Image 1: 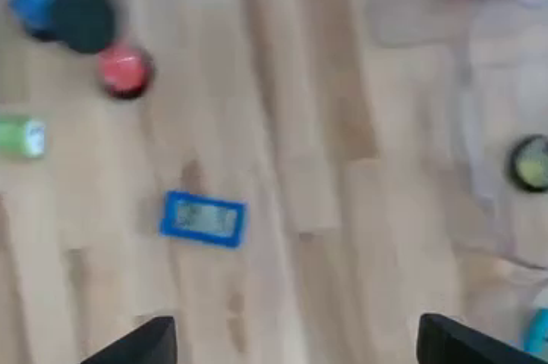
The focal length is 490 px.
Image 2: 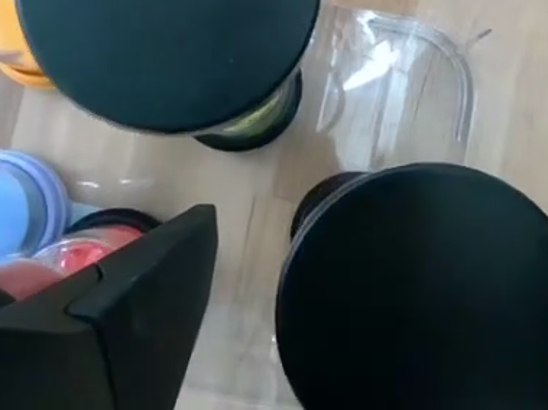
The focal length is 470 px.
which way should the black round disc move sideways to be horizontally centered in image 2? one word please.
Left

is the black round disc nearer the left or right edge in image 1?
Left

